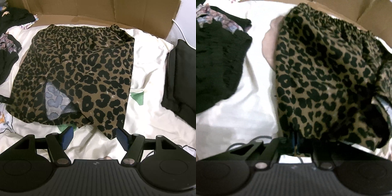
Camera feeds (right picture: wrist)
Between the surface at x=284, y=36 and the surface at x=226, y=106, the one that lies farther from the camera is the surface at x=284, y=36.
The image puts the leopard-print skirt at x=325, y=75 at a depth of 21.4 cm.
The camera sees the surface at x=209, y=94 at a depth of 15.1 cm.
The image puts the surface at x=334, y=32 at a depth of 23.7 cm.
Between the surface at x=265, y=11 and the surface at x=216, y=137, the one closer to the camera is the surface at x=216, y=137.
